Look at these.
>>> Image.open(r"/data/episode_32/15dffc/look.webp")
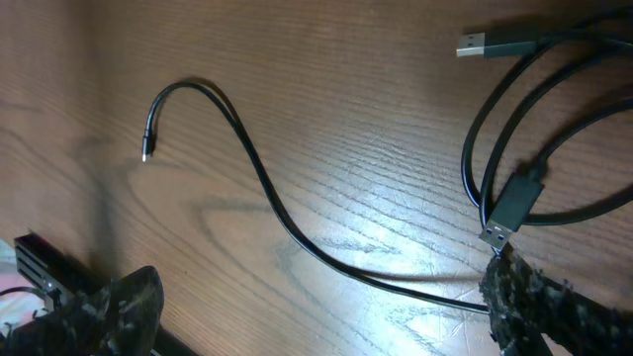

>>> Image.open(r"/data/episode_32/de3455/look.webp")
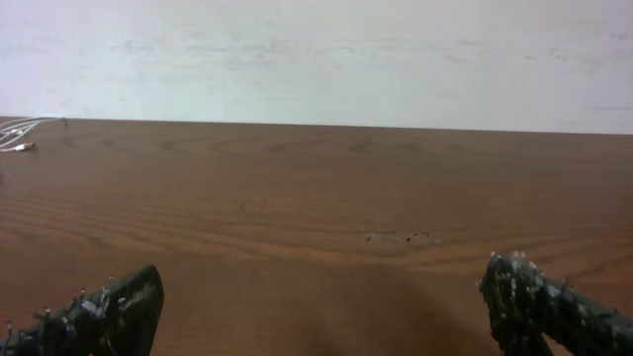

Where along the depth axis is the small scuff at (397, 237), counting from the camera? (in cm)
It's about 35.2 cm away.
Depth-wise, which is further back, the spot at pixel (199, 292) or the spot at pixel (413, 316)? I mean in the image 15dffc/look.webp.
Looks like the spot at pixel (199, 292).
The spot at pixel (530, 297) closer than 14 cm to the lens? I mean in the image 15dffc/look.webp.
yes
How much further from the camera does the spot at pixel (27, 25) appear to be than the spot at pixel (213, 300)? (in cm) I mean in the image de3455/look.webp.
My estimate is 29.9 cm.
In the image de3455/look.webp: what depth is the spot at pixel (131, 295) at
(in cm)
Roughly 7.9 cm from the viewpoint.
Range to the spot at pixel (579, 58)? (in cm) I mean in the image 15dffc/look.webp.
Looks like 14.5 cm.
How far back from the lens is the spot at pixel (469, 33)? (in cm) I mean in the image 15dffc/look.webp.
That's 16.3 cm.
